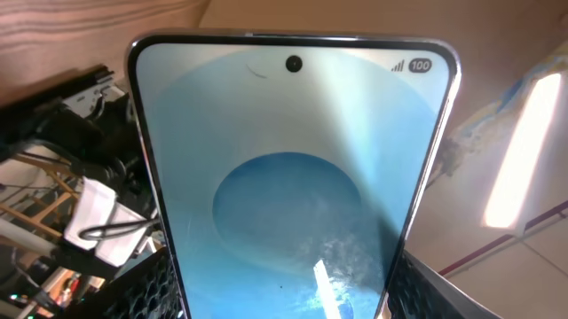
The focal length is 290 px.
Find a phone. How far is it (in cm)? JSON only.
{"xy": [290, 120], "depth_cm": 6.4}
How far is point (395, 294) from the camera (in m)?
0.086
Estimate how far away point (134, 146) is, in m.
0.414
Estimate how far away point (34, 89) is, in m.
0.378
